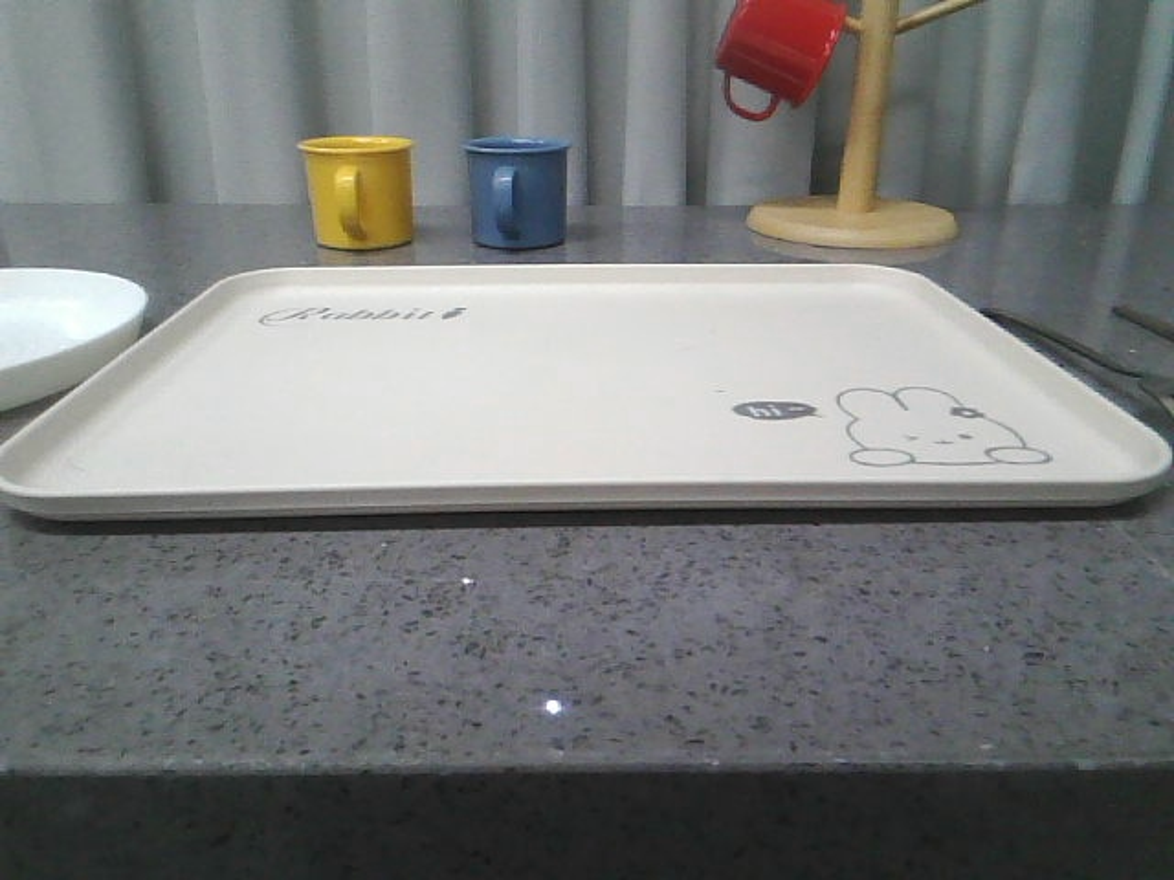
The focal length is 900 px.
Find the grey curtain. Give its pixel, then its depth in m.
(105, 103), 0.749 m
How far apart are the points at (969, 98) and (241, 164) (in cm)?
63.8
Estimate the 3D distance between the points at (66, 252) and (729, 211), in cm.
57.8
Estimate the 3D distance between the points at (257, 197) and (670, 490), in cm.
63.2
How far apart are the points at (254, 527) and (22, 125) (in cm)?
66.5
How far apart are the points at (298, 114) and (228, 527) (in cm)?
59.0
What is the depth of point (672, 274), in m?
0.508
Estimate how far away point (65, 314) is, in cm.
47.0
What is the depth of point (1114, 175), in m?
0.785
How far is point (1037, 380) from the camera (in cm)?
36.1
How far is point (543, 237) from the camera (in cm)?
61.7
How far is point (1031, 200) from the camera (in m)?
0.775
